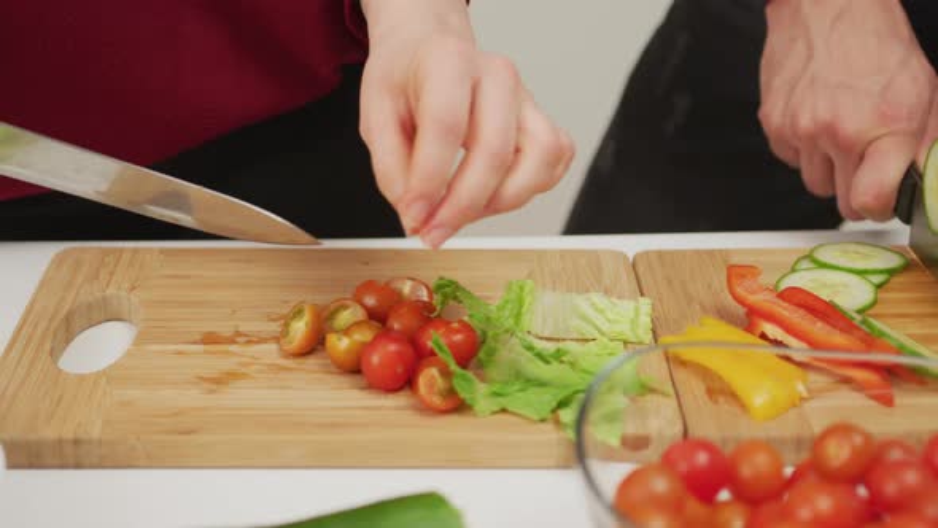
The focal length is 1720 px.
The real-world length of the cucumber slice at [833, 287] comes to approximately 5.7 cm.
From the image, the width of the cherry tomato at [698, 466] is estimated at 3.1 cm.
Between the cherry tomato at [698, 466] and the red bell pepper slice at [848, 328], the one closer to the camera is the cherry tomato.
